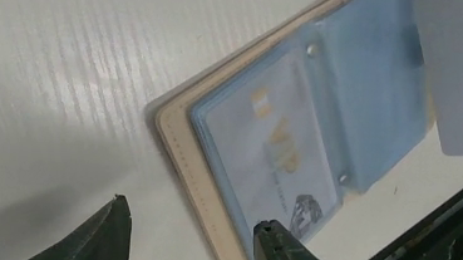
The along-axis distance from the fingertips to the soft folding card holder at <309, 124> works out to 76 mm.
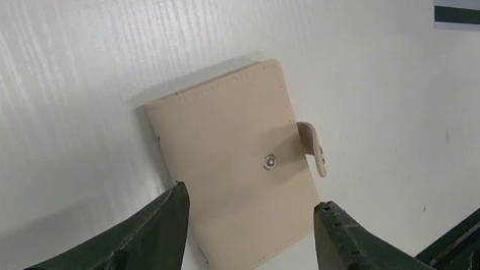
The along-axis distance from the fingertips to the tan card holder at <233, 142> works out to 58 mm.
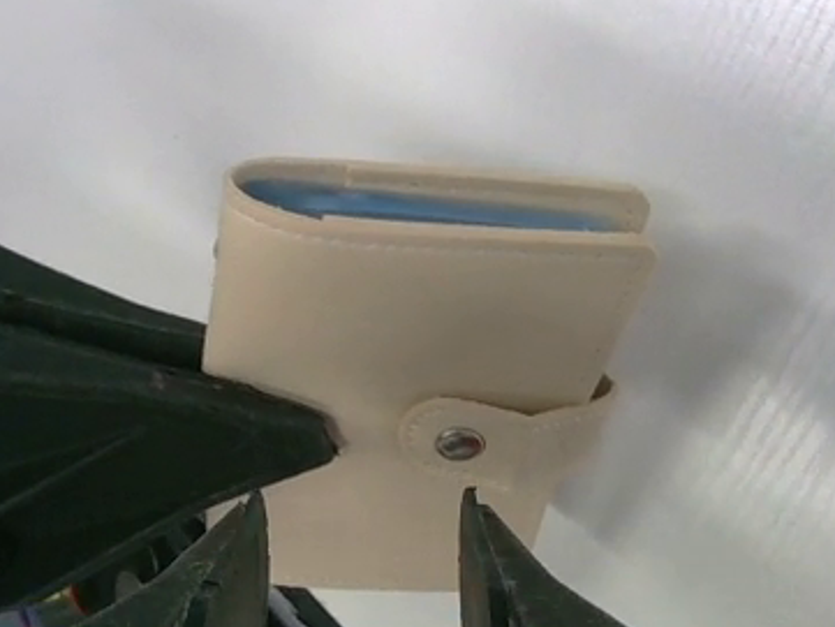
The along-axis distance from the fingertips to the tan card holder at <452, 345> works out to 34 mm.
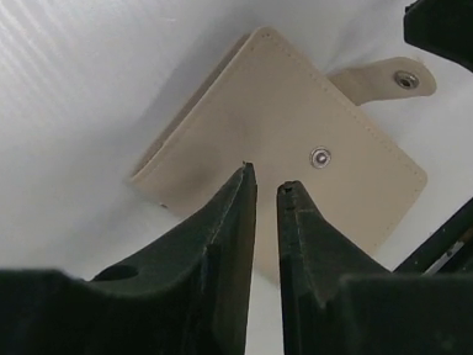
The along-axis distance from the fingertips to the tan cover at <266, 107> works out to 42 mm.
